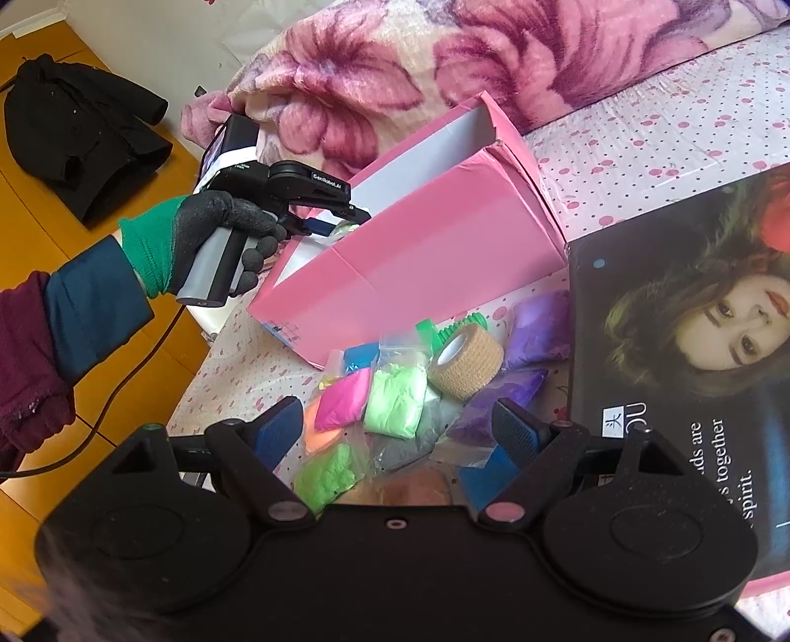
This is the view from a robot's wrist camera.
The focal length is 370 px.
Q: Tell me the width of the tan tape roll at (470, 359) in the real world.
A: I'd put it at 0.045 m.
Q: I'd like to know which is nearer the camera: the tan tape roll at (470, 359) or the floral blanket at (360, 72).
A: The tan tape roll.
